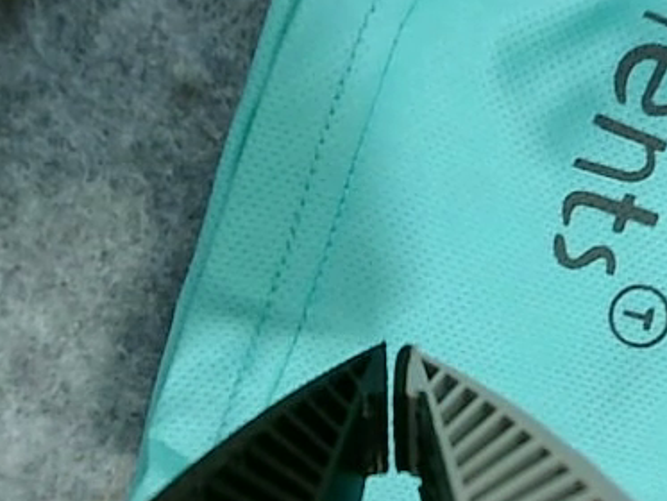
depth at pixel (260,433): 0.105 m.
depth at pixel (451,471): 0.095 m.
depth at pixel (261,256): 0.140 m.
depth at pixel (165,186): 0.151 m.
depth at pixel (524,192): 0.146 m.
